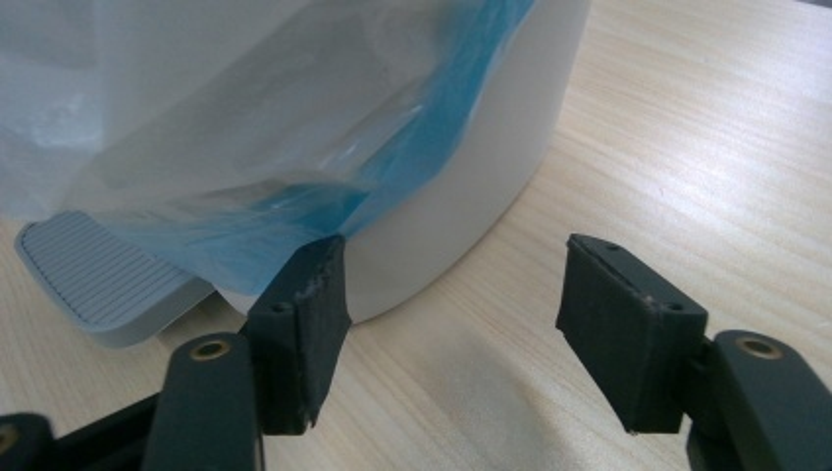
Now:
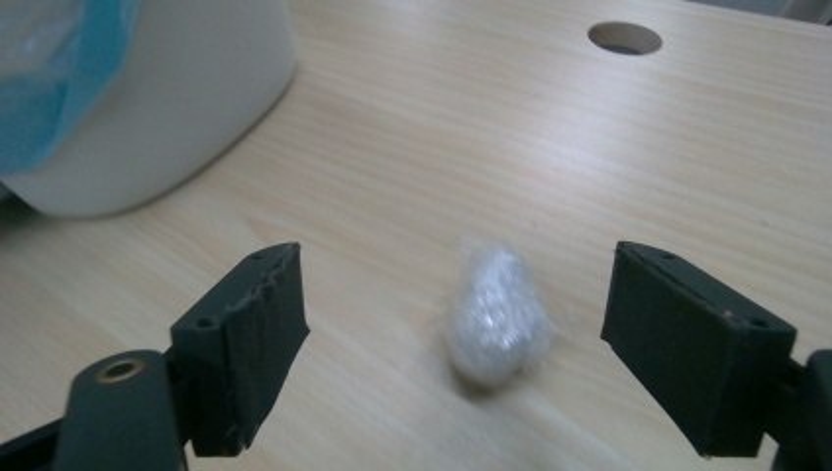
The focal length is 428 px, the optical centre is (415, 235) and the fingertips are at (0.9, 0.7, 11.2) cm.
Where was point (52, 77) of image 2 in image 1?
[352, 190]
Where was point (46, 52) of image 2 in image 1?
[363, 157]
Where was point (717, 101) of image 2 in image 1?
out of view
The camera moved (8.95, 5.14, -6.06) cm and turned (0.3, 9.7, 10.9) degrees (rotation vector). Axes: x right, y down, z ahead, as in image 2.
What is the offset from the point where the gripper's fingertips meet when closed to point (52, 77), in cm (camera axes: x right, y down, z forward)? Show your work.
Match in image 1: (352, 190)
Lens distortion: small
Corrected for the turn = (352, 190) rotated by (-0.3, -9.7, -10.9) degrees = (268, 211)
Disparity in x = 268 - 52 = 216 px
Pixels from centre = 268 - 415 = -147 px
Depth = (focal length * move right - pixels from centre * move ahead) / disparity = (428 * 8.95 - (-147) * (-6.06)) / 216 = (3830.6 - 890.82) / 216 = 2939.78 / 216 = 13.6 cm
Right of the camera: about -11.7 cm
Down from the camera: about -5.1 cm
From the fingertips = (right, down, depth) - fingertips = (-11.7, -5.1, 13.6) - (0.9, 0.7, 11.2) = (-12.6, -5.8, 2.4) cm
Is that point where the fingertips would close? no
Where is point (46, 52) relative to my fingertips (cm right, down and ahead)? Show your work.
Match in image 1: (363, 157)
Lens distortion: small
Corrected for the turn = (363, 157) rotated by (-0.3, -9.7, -10.9) degrees = (273, 175)
Disparity in x = 273 - 46 = 227 px
Pixels from centre = 273 - 415 = -142 px
Depth = (focal length * move right - pixels from centre * move ahead) / disparity = (428 * 8.95 - (-142) * (-6.06)) / 227 = (3830.6 - 860.52) / 227 = 2970.08 / 227 = 13.1 cm
Right of the camera = (x - centre x) * depth / focal length = (46 - 415) * 13.1 / 428 = -11.3 cm
Down from the camera = (y - centre y) * depth / focal length = (52 - 235) * 13.1 / 428 = -5.6 cm
From the fingertips = (right, down, depth) - fingertips = (-11.3, -5.6, 13.1) - (0.9, 0.7, 11.2) = (-12.2, -6.3, 1.9) cm
Is that point where the fingertips would close? no
